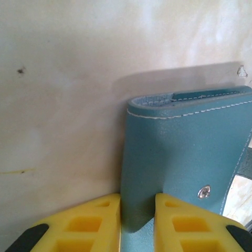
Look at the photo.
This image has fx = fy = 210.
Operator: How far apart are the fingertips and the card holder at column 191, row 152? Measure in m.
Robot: 0.034 m, roughly.
